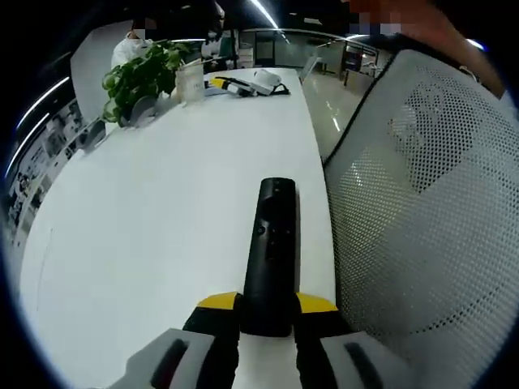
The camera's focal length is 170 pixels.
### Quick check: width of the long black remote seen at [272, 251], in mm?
Maybe 35 millimeters.

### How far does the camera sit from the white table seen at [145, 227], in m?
Looks like 0.161 meters.

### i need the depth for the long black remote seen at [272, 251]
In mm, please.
That's 120 millimeters.

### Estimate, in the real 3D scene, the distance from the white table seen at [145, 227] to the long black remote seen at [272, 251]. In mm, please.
Close to 152 millimeters.

